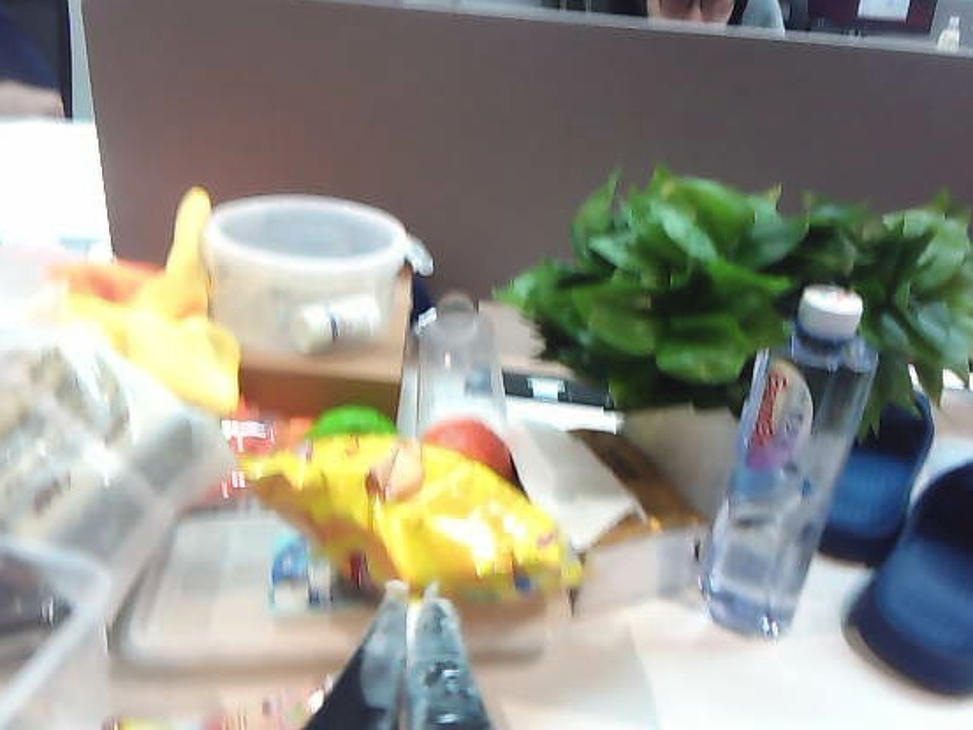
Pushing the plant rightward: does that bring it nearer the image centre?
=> No.
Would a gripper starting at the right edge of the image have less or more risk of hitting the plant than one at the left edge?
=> More.
